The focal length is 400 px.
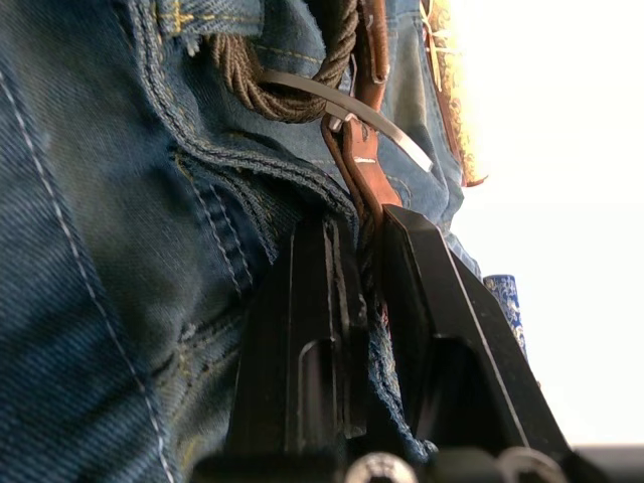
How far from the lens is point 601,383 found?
550mm

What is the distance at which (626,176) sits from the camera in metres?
0.511

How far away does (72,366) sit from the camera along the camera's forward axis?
6.4 cm

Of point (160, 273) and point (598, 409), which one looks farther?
point (598, 409)

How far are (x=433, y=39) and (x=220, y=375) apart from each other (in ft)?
1.617

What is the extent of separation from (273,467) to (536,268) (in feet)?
1.998

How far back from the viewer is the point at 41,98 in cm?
6.9

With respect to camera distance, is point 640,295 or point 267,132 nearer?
point 267,132

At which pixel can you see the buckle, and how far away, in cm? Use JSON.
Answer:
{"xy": [342, 105], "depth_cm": 9.0}

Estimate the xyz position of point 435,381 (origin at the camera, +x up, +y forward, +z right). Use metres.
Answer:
(-0.023, 0.064, 0.019)

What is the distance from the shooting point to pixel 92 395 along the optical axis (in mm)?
65

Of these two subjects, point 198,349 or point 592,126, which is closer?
point 198,349

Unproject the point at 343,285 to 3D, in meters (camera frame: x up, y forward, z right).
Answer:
(-0.008, 0.071, 0.004)

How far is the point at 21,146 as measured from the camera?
6.6 centimetres

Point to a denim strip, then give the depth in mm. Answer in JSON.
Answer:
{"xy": [207, 15], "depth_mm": 72}

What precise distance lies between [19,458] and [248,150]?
0.066 metres

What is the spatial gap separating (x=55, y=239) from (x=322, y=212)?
0.053 meters

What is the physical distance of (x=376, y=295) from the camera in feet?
0.289

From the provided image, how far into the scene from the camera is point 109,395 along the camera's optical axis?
0.218 ft
